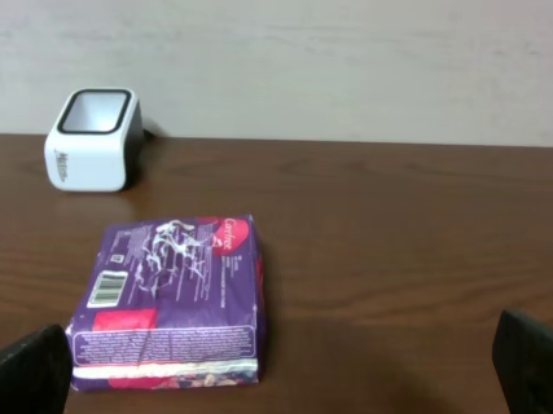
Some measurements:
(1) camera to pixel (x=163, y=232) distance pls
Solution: 31.2 centimetres
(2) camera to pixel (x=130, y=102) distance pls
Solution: 49.1 centimetres
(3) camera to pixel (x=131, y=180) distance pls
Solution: 49.9 centimetres
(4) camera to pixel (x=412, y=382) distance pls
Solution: 27.5 centimetres
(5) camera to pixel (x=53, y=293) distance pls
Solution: 34.1 centimetres
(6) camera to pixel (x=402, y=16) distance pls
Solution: 51.6 centimetres
